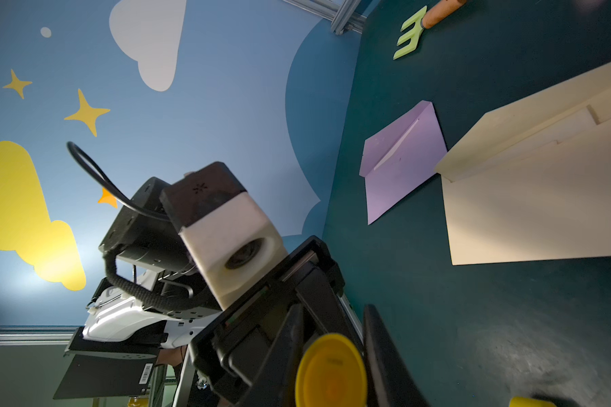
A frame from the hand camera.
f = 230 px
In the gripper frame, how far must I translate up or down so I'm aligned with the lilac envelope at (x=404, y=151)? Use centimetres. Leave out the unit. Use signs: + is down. 3.4
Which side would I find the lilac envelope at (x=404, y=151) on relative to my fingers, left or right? right
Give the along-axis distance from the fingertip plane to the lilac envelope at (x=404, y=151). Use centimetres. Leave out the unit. 32.5
